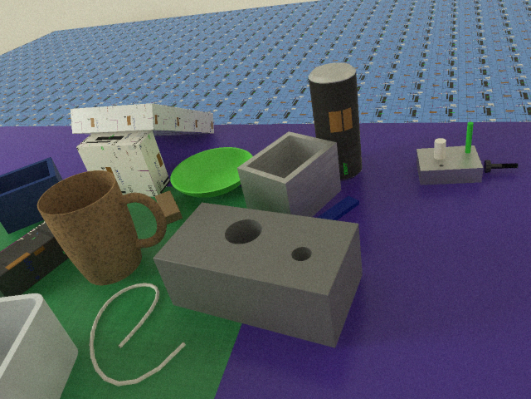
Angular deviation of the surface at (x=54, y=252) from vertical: 0 degrees
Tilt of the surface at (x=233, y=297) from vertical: 0 degrees
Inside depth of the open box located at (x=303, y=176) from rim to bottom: 2.3 in
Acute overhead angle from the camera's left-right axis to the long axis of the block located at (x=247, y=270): 25 degrees
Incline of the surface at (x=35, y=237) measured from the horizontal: 0 degrees
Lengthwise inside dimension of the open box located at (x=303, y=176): 3.0 in
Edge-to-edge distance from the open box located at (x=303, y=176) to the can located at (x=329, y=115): 0.4 in
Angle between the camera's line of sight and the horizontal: 34 degrees
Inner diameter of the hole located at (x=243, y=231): 1.4 in
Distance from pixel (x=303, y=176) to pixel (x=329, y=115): 3.3 in
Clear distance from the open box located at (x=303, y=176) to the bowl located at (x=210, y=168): 1.2 in
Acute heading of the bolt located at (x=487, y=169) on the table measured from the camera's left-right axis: 14 degrees
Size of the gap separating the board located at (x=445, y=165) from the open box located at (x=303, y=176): 3.6 in
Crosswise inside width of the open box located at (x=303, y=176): 2.2 in
